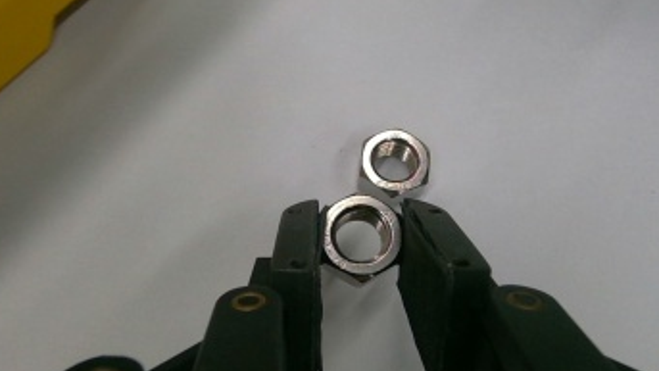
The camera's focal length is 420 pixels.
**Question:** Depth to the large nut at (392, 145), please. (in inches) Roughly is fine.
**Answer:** 5 in

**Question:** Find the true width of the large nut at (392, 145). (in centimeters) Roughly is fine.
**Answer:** 2 cm

